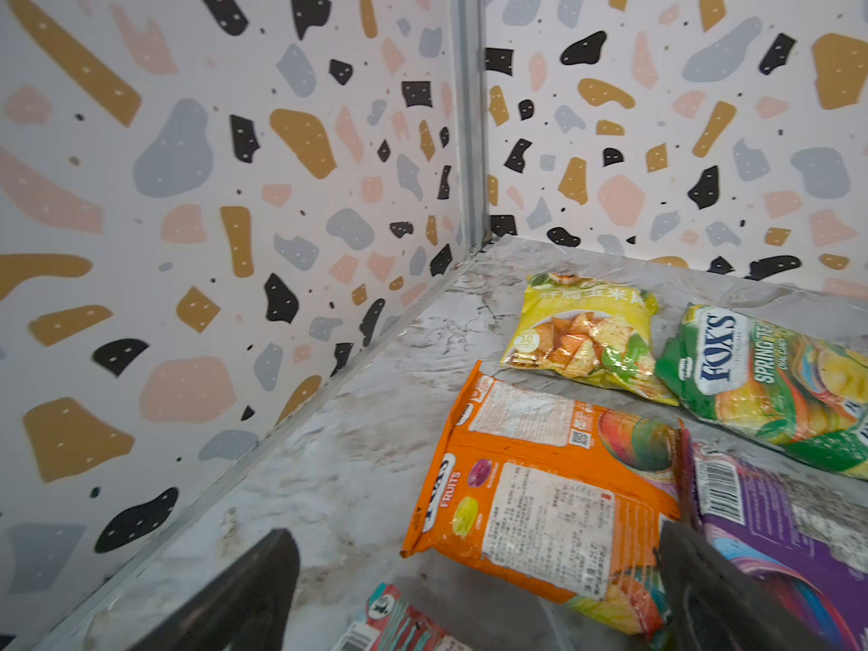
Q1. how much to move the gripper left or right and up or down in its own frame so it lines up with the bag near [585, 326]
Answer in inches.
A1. Move 3.2 inches right and 1.2 inches down.

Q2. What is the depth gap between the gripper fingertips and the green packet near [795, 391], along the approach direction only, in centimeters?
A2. 13.0 centimeters from the fingertips.

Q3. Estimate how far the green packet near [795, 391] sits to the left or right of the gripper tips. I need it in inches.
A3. Maybe 7.9 inches right.

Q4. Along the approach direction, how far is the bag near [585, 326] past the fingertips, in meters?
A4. About 0.192 meters.

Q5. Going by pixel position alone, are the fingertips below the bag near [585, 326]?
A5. Yes.

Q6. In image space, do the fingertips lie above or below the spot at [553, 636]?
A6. In the shot, the fingertips are above the spot at [553, 636].

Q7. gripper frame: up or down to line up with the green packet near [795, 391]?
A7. It's down in the gripper's frame.

